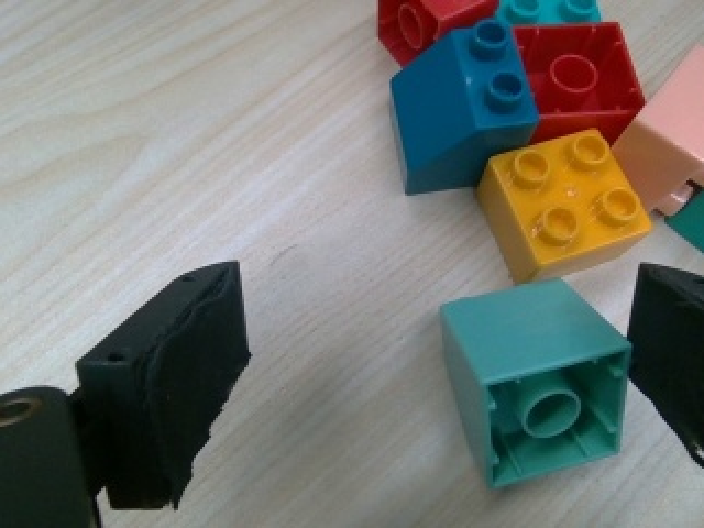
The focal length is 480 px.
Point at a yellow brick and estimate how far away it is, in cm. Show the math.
Pixel: (557, 199)
Edge pixels: (493, 233), (624, 177)
Apparent size = √((624 - 493)² + (233 - 177)²) = 142 px
Actual size ≈ 3.6 cm
Distance = focal length · actual size / apparent size = 480 · 3.6 / 142 = 12.2 cm
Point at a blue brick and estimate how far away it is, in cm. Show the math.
Pixel: (467, 115)
Edge pixels: (435, 43), (480, 177)
Apparent size = √((480 - 435)² + (177 - 43)²) = 141 px
Actual size ≈ 3.7 cm
Distance = focal length · actual size / apparent size = 480 · 3.7 / 141 = 12.6 cm
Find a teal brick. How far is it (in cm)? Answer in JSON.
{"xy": [537, 355], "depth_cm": 8.4}
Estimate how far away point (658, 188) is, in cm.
12.3
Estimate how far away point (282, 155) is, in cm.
14.4
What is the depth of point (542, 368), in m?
0.08
